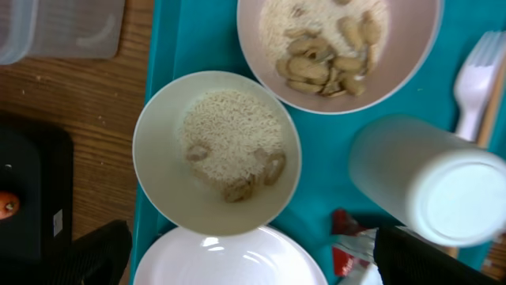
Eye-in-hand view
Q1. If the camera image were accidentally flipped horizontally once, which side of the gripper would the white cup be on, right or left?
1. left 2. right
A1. 1

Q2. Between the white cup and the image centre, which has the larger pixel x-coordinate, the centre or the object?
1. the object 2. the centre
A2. 1

